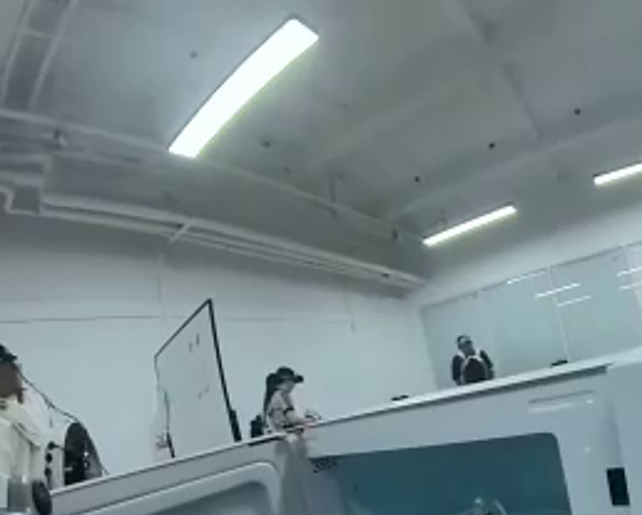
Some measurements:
please estimate depth for point column 324, row 282 5.3 m
is point column 588, row 83 closer than 2 m to the camera
Write 1 for yes and 0 for no. 0
Can you tell how far point column 459, row 170 is from the camera? 5.1 m
